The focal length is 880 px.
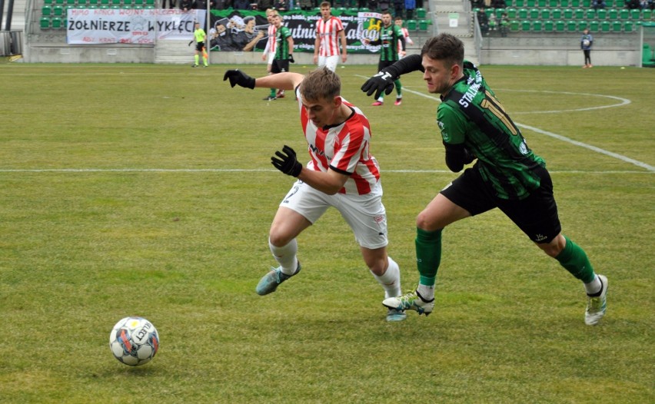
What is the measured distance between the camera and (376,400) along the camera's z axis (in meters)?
4.17

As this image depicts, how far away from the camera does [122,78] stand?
2806 centimetres

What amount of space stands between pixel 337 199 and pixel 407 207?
3.48 metres

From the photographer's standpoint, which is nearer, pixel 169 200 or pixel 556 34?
pixel 169 200

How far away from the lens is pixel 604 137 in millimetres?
14219

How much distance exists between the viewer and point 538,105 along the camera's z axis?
1950 centimetres

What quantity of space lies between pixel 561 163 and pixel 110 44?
3127 cm

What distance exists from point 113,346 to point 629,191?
687cm

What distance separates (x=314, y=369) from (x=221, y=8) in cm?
3764

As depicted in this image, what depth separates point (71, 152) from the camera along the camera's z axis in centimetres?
1220

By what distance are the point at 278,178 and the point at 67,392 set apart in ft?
20.7

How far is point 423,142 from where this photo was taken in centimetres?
1363

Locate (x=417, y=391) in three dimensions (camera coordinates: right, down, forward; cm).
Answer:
(44, 92, 430)

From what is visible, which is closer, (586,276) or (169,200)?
(586,276)

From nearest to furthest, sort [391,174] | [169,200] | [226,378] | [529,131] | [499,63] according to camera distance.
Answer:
[226,378]
[169,200]
[391,174]
[529,131]
[499,63]

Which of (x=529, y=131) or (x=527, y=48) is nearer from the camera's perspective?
(x=529, y=131)

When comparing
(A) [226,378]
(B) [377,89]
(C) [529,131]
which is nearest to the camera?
(A) [226,378]

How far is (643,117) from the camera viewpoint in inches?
672

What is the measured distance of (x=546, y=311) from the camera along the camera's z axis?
5.67 m

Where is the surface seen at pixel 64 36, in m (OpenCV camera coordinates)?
(-11.97, -7.53, 40.03)

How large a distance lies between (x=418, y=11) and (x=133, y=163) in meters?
33.8

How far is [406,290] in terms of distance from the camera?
6.11m

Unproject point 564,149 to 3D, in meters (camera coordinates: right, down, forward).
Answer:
(3.46, -0.77, 12.84)
